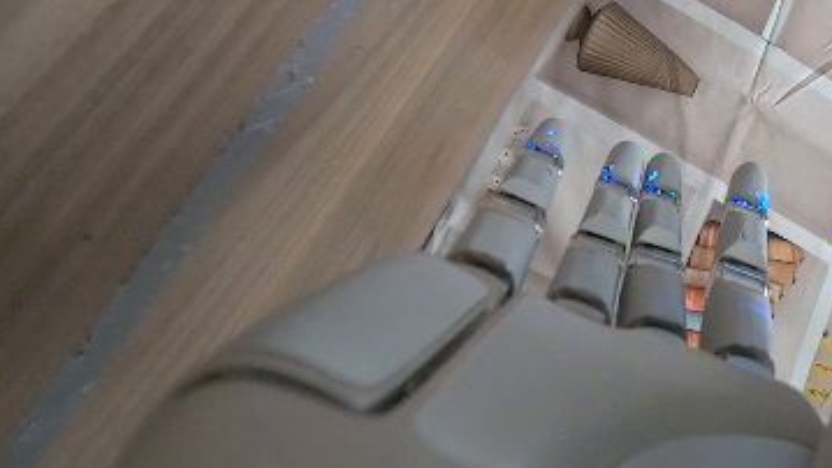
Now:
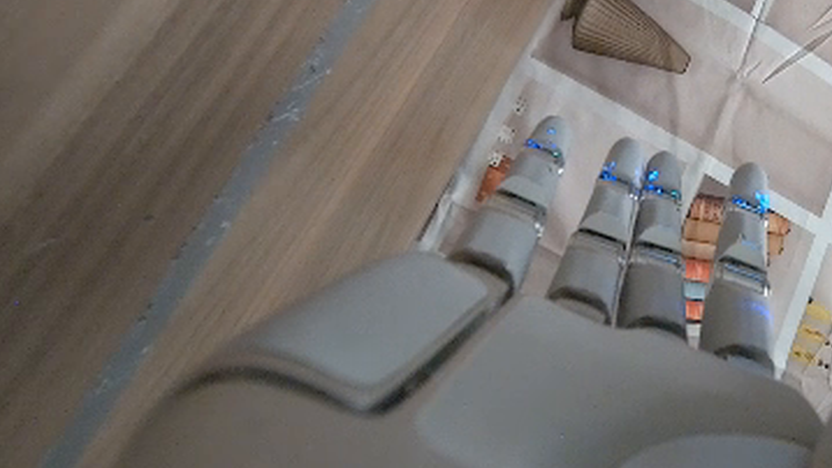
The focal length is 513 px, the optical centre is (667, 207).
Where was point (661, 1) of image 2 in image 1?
[670, 23]
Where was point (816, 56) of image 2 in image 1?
[829, 79]
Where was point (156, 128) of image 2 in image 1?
[96, 133]
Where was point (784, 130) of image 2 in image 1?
[796, 155]
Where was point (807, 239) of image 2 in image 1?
[821, 269]
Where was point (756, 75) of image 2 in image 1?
[767, 98]
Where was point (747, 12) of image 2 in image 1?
[757, 35]
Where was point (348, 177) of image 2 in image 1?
[333, 197]
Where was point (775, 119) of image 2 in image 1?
[786, 143]
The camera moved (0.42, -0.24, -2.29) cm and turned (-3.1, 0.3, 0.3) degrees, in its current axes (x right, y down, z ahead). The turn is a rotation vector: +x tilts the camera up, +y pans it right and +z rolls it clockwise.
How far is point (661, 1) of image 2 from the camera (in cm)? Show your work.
Same point in image 1: (670, 23)
Lens distortion: small, but non-square pixels can throw off triangulation
Depth by eye ≈ 50.9 cm
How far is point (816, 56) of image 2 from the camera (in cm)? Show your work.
Same point in image 1: (829, 79)
Lens distortion: small, but non-square pixels can throw off triangulation
Depth by eye ≈ 53.7 cm
